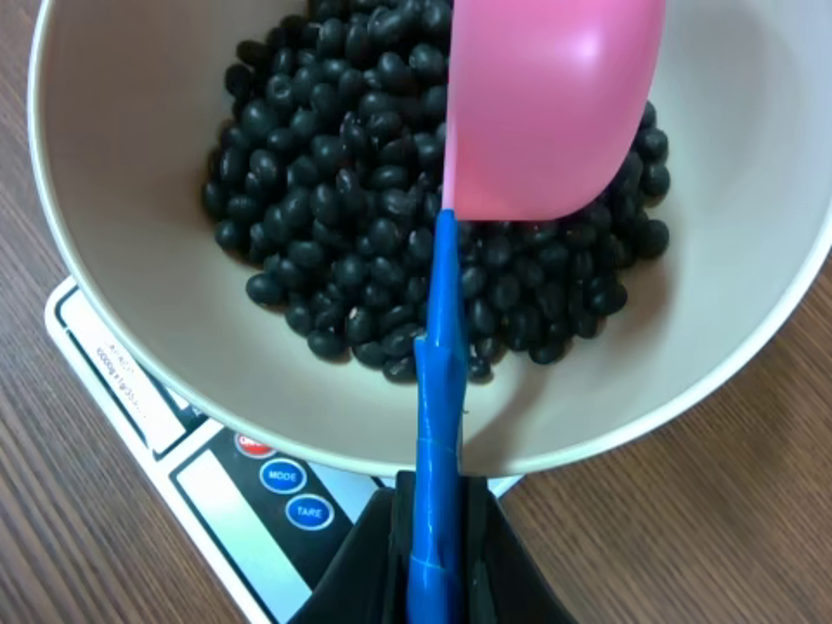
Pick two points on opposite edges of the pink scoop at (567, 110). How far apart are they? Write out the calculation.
True size ≈ 3.3 cm
Edge pixels: (449, 110), (642, 110)
Size in the image = 642 - 449 = 193 px
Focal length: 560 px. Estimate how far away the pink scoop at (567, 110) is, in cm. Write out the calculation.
Depth = focal length * true size / size in the image = 560 * 3.3 / 193 = 9.6 cm
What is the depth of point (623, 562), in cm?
19.0
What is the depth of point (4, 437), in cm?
20.5
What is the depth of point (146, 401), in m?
0.189
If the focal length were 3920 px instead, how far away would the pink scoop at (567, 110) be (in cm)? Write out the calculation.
Depth = focal length * true size / size in the image = 3920 * 3.3 / 193 = 67.0 cm
